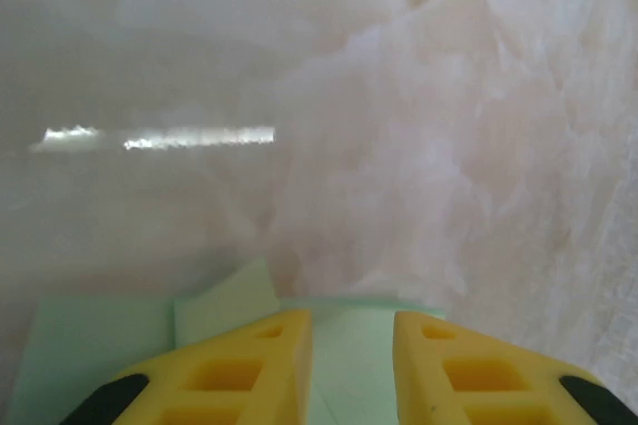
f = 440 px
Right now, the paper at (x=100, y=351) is 5cm from the gripper tips.
